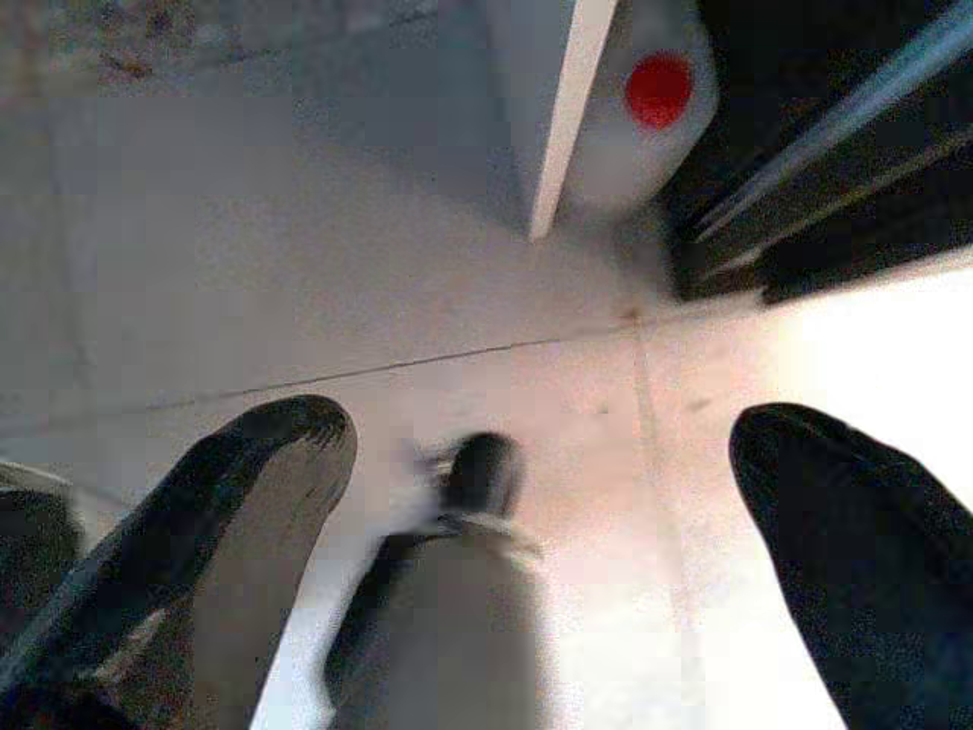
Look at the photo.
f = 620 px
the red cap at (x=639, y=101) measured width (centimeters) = 4.6
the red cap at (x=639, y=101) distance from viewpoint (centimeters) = 44.0
